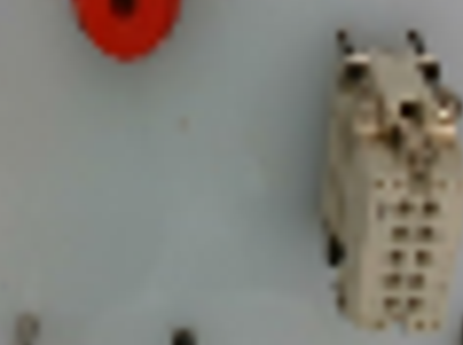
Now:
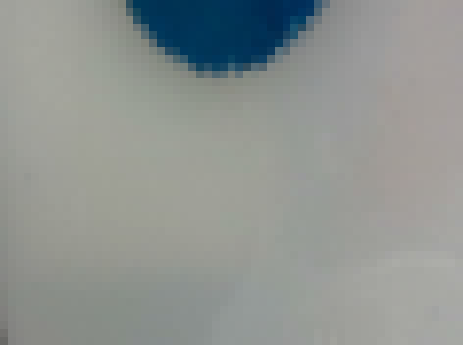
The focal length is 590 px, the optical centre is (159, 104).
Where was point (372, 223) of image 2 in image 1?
out of view
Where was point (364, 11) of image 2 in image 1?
out of view
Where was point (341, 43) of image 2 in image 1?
out of view
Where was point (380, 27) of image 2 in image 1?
out of view
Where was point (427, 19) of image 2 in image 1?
out of view
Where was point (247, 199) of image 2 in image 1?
out of view
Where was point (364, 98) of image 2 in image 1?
out of view
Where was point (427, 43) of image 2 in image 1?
out of view
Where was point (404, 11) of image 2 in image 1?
out of view
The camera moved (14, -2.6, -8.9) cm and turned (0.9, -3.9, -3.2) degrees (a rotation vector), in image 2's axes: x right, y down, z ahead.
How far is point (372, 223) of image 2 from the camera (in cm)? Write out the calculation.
Same point in image 1: out of view, so can't triangulate
Depth ≈ 31.4 cm
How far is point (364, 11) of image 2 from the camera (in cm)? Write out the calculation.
Same point in image 1: out of view, so can't triangulate
Depth ≈ 27.5 cm
